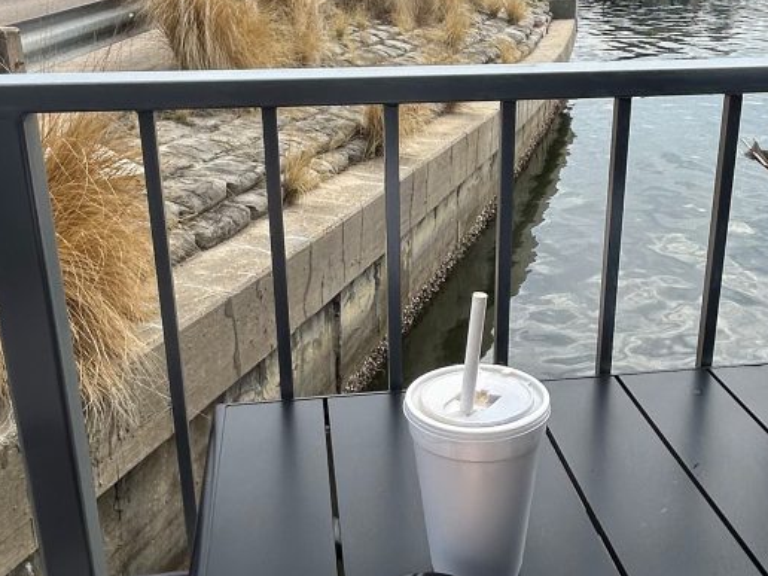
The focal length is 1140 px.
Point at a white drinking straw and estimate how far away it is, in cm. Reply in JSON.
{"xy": [474, 350], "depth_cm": 63.2}
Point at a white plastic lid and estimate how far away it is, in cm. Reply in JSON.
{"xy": [488, 404], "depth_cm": 65.7}
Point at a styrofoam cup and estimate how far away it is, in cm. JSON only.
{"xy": [478, 469], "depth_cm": 64.9}
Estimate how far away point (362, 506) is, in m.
0.825
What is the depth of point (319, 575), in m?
0.744
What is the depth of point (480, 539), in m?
0.690
